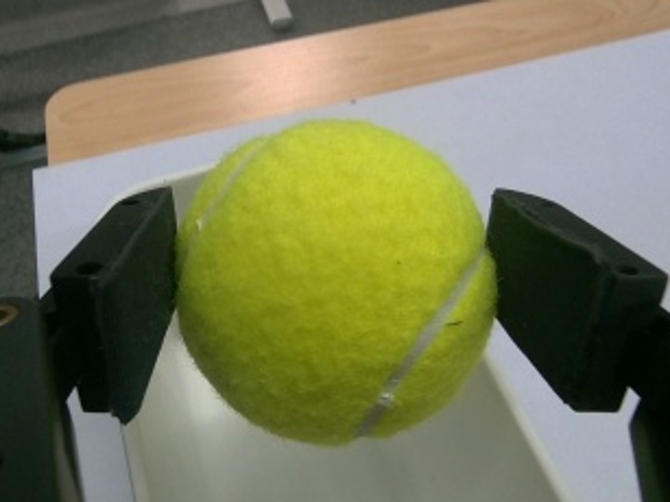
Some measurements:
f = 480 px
Operator: How much jaw opening does the tennis ball require in mm? Answer in JSON.
Robot: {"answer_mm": 66}
Operator: I'd like the distance from the camera to the tennis ball. Use mm. Answer in JSON.
Robot: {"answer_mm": 86}
